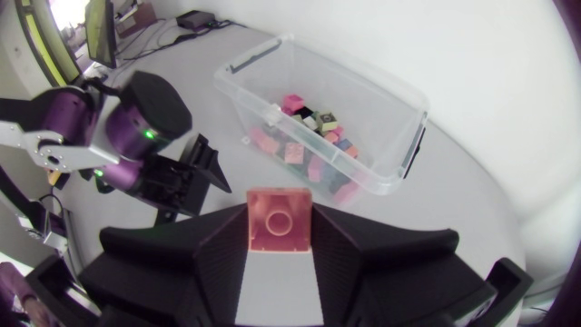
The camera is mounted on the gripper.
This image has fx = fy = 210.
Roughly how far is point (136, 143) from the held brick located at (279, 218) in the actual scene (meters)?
About 0.142 meters apart.
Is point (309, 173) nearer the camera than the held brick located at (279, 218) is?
No.
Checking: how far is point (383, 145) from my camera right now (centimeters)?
35.5 centimeters.
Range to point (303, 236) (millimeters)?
Maybe 94 millimeters.
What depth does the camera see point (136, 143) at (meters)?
Looks like 0.148 meters.
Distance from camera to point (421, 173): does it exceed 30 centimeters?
Yes.
